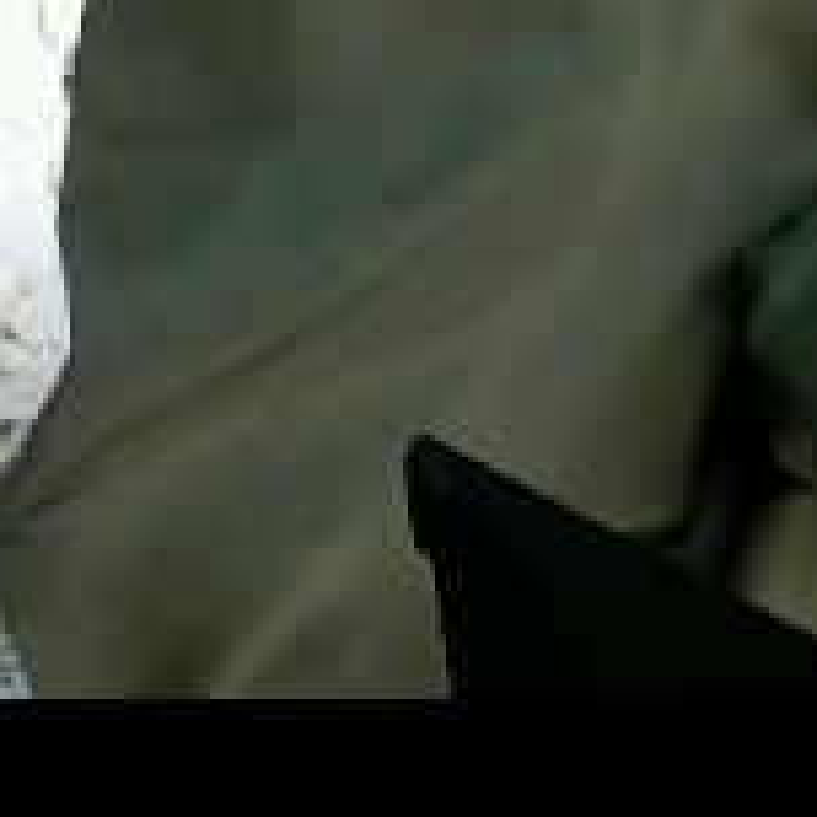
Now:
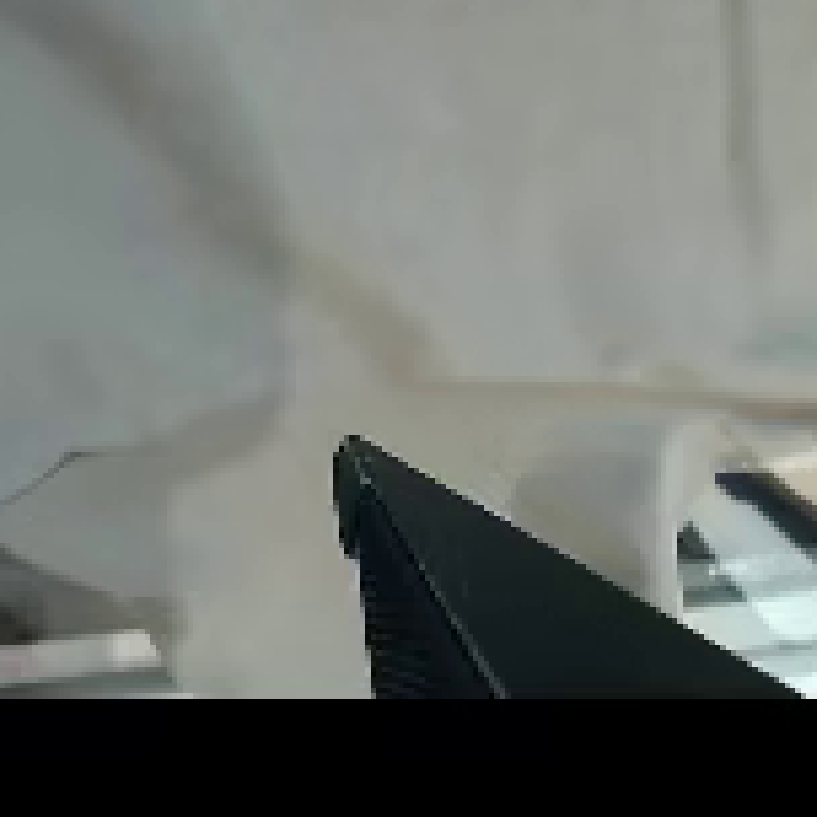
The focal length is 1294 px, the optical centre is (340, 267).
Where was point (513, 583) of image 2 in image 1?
on the gripper
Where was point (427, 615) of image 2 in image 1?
on the gripper
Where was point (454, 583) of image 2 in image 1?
on the gripper
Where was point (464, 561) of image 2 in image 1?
on the gripper
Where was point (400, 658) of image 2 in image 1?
on the gripper
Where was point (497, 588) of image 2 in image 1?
on the gripper
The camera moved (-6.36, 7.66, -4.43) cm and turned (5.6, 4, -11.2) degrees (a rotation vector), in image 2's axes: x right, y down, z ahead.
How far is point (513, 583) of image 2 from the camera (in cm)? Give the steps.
Match in image 1: it moves with the camera, so can't triangulate
Estimated depth ~ 12.0 cm
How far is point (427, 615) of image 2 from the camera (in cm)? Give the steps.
Match in image 1: it moves with the camera, so can't triangulate
Estimated depth ~ 12.9 cm
